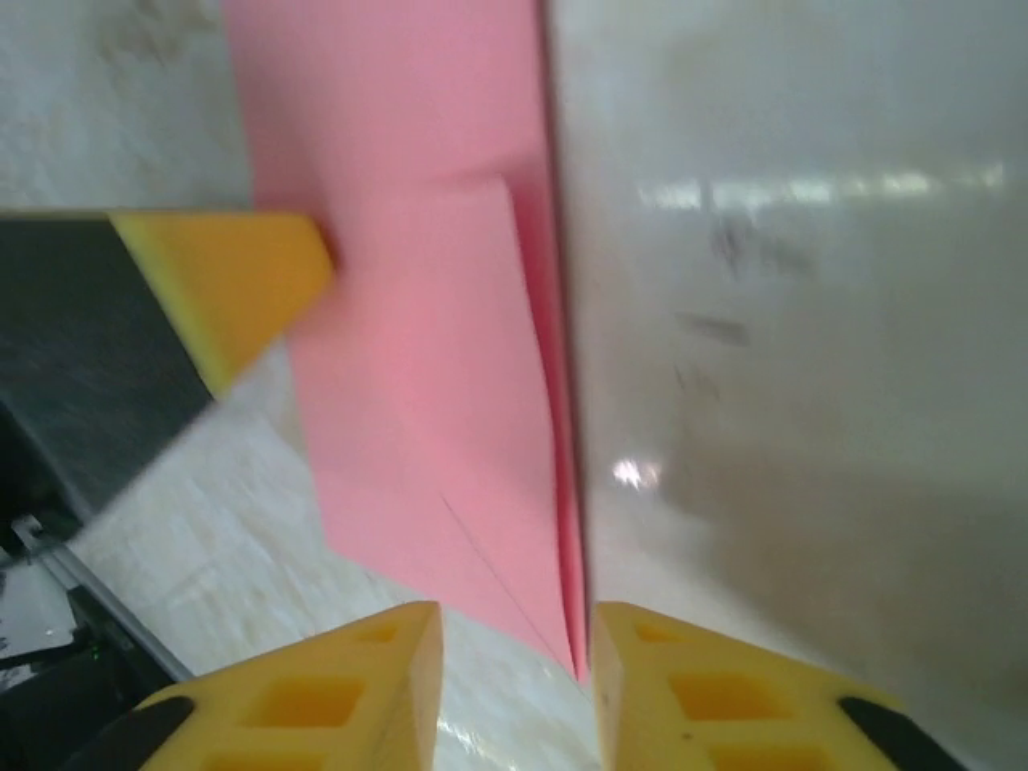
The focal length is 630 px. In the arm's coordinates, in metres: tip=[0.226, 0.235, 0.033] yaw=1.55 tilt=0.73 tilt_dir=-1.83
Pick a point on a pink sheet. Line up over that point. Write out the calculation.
Pink sheet: at (394, 113)
Going straight down, the gripper lands at: (612, 560)
Error right in the image: about -0.049 m
Error up in the image: about 0.077 m
Image right, in the arm's axes = (cos(yaw), sin(yaw)) = (cos(1.55), sin(1.55)) = (0.021, 1.000)
Image up, in the arm's axes = (-sin(yaw), cos(yaw)) = (-1.000, 0.021)
Move = error right * image right + error up * image up = -0.049 * (0.021, 1.000) + 0.077 * (-1.000, 0.021) = (-0.078, -0.047) m
New position = tip + move = (0.226, 0.235) + (-0.078, -0.047) = (0.148, 0.188) m
Distance to move = sqrt((-0.078)^2 + (-0.047)^2) = 0.091 m
Lined up before the move (within 0.02 m)? 0.091 >= 0.02, so no
